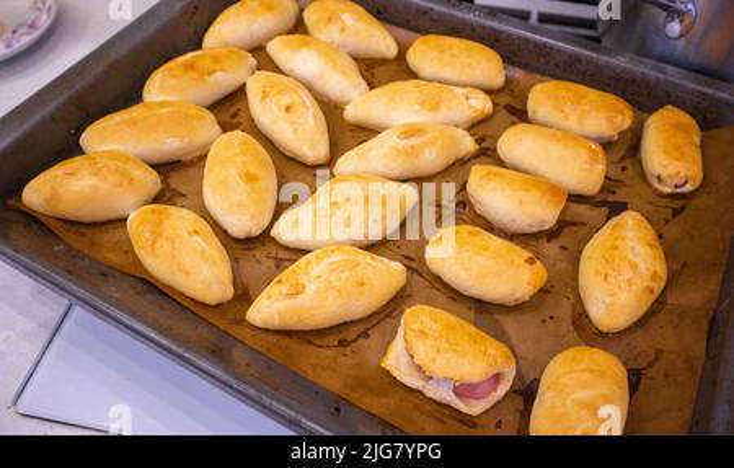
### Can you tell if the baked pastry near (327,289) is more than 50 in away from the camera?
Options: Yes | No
No

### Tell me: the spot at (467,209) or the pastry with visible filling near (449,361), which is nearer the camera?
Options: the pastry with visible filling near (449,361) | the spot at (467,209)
the pastry with visible filling near (449,361)

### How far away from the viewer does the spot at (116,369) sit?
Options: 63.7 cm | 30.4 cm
63.7 cm

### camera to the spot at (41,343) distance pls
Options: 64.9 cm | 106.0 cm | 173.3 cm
64.9 cm

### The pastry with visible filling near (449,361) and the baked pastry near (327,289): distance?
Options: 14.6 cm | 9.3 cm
9.3 cm

